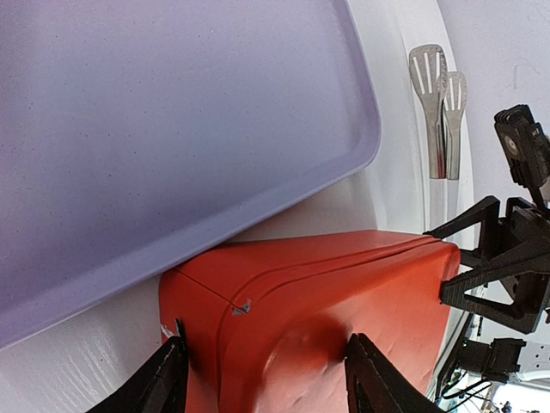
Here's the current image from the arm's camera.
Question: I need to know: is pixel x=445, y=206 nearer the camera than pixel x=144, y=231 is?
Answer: no

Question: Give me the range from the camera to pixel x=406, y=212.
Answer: The depth of pixel x=406, y=212 is 10.4 inches.

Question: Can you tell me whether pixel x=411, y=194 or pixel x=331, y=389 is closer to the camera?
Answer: Of the two, pixel x=411, y=194 and pixel x=331, y=389, the one nearest the camera is pixel x=331, y=389.

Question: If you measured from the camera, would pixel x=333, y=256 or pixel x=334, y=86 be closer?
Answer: Looking at pixel x=333, y=256 and pixel x=334, y=86, the camera sits closer to pixel x=333, y=256.

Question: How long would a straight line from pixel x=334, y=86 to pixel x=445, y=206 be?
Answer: distance from pixel x=334, y=86 to pixel x=445, y=206 is roughly 10.3 inches

